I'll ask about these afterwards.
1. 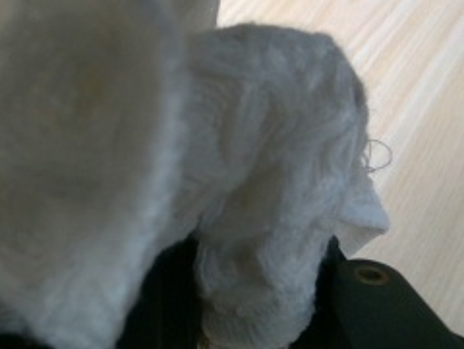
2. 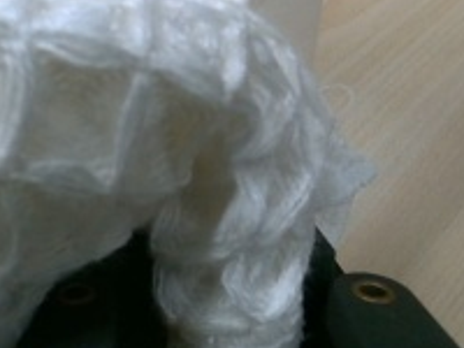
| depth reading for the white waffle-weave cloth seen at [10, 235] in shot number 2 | 2.2 in |
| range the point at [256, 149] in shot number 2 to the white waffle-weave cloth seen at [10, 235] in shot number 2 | 1.3 in |
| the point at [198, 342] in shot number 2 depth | 2.8 in |
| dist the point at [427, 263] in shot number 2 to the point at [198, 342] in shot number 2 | 4.4 in |
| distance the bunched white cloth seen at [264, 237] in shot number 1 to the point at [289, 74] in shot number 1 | 1.1 in |
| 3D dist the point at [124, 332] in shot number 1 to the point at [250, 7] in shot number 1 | 8.8 in |
